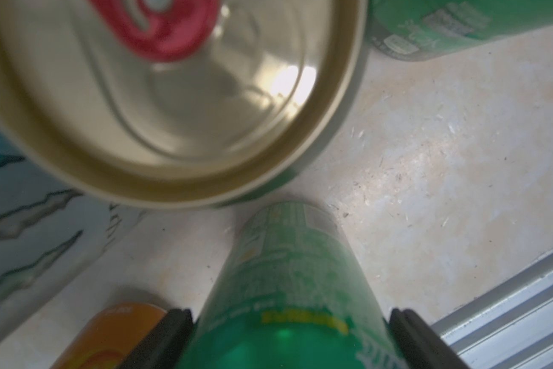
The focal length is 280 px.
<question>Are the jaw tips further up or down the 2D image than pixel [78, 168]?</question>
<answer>Down.</answer>
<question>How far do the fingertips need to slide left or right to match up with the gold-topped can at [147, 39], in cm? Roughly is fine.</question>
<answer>2 centimeters left.</answer>
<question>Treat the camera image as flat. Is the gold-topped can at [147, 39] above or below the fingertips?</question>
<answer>Above.</answer>
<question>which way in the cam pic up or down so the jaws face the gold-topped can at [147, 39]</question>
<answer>Up.</answer>
